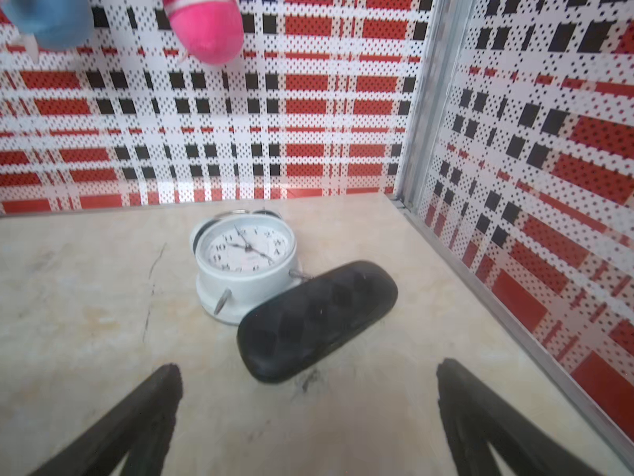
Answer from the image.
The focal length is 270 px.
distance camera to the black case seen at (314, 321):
9.1 in
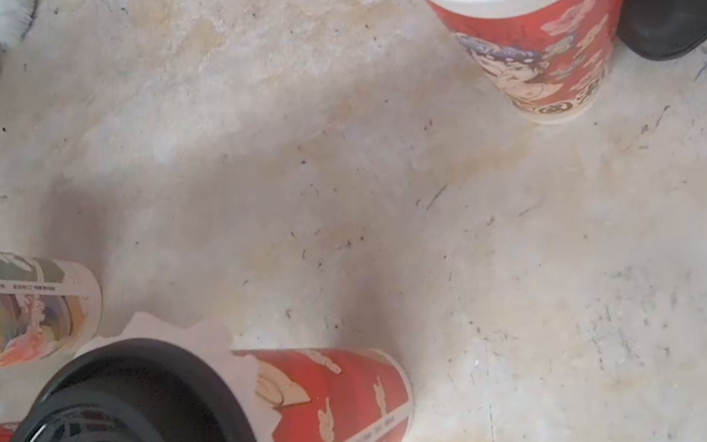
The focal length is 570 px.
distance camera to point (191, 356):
7.0 in
